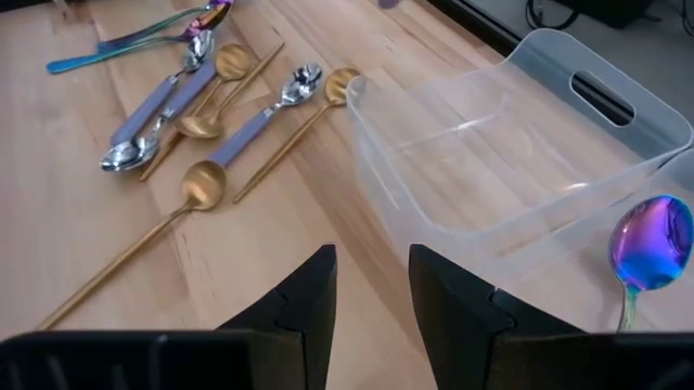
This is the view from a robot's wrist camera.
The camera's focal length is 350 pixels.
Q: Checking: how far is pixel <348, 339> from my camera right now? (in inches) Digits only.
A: 8.6
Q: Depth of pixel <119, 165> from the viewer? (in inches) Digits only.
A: 11.0
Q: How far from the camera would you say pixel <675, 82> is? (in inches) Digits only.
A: 63.2
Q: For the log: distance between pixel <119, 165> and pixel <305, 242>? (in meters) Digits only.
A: 0.164
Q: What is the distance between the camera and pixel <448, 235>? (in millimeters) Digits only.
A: 260
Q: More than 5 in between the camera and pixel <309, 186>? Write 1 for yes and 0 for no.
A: 1
